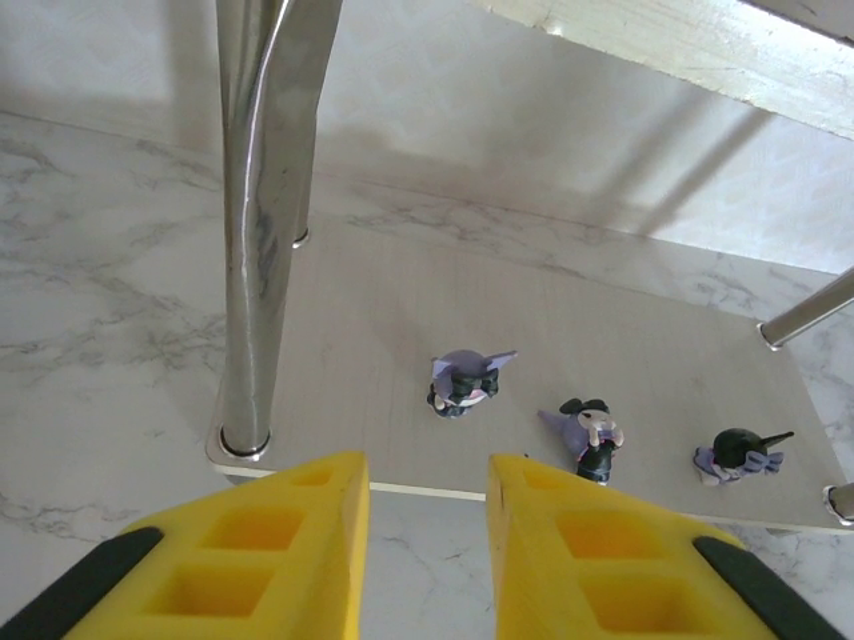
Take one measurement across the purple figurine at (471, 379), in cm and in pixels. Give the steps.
Actual span ≈ 3.5 cm
Endpoints: (471, 406), (473, 350)
Span in pixels = √((473 - 471)² + (406 - 350)²) = 56 px
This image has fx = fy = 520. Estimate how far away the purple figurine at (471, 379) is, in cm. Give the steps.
Distance = focal length · actual span / span in pixels = 520 · 3.5 / 56 = 32.5 cm
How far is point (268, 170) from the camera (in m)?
0.129
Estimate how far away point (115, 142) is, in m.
0.465
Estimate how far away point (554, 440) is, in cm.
36.5
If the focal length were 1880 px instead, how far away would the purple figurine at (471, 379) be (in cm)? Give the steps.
Distance = focal length · actual span / span in pixels = 1880 · 3.5 / 56 = 117.5 cm
